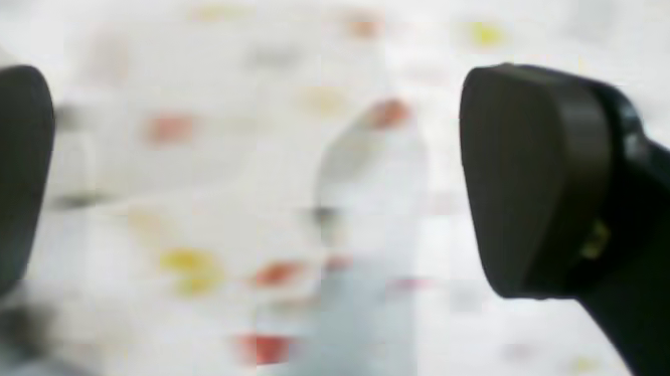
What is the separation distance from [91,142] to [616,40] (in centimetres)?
13.7

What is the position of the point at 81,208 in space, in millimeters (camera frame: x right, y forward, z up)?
(-58, 121, -5)

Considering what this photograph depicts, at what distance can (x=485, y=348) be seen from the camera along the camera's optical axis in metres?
0.15

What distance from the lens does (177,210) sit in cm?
12.6

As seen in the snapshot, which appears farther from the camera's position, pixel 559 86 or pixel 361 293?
pixel 361 293

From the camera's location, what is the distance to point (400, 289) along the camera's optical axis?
0.14 m

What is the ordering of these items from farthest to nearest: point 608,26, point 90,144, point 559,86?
1. point 608,26
2. point 90,144
3. point 559,86

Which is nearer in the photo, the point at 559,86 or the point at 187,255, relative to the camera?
the point at 559,86

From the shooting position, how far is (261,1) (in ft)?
0.41

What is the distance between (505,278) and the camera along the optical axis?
0.09 metres

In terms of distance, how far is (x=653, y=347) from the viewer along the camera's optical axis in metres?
0.07

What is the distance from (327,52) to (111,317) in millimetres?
81

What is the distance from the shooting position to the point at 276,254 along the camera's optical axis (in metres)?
0.13

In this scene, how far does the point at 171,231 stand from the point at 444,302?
71mm

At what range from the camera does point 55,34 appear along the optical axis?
0.376 ft

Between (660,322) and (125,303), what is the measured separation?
0.340ft

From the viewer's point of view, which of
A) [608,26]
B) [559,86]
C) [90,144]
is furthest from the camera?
[608,26]

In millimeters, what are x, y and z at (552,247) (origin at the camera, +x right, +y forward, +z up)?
(28, 77, -8)

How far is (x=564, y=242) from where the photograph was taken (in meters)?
0.08

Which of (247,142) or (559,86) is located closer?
(559,86)

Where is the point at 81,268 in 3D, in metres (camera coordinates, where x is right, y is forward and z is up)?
(-0.059, 0.122, -0.019)

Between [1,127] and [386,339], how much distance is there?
0.10m
